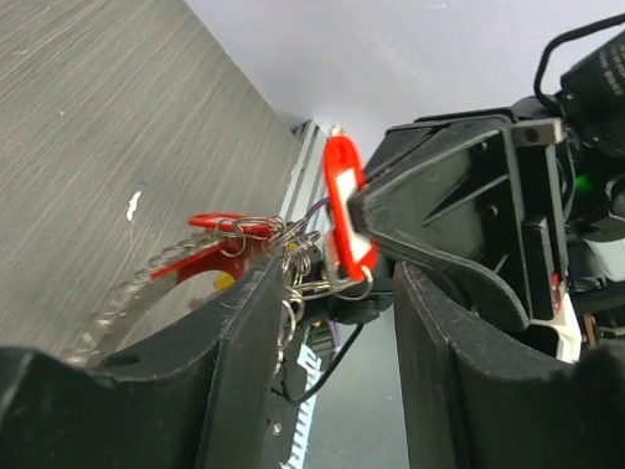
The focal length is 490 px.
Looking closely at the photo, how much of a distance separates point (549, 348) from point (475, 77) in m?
0.50

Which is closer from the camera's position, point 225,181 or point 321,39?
point 225,181

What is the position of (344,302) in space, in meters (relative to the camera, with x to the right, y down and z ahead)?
(0.030, 0.063, 0.459)

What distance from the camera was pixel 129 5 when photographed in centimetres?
50.1

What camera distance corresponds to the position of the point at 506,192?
0.20 metres

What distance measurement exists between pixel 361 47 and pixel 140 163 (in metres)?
0.35

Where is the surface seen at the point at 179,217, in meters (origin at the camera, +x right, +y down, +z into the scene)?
(-0.126, -0.016, 0.469)

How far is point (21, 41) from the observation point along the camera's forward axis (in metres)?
0.39

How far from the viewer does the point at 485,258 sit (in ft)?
0.70

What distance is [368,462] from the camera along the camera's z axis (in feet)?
1.91

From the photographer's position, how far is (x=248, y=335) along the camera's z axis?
3.82 inches

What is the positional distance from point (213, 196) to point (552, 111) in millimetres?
349

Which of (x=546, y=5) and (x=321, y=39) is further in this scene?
(x=321, y=39)

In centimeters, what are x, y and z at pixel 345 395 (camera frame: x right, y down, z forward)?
(4.0, 19.2, 59.0)

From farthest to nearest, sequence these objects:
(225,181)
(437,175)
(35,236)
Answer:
(225,181) → (35,236) → (437,175)

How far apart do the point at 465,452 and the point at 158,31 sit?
55.4 cm

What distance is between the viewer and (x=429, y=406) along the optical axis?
0.278ft

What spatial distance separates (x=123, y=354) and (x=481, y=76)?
0.66 m

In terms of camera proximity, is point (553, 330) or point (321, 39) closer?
point (553, 330)

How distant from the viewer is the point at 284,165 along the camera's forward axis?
0.64 metres

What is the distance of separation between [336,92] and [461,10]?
20.6 cm

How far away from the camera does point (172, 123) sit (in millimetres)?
500

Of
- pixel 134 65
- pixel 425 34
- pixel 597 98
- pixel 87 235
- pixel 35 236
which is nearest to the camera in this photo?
pixel 597 98
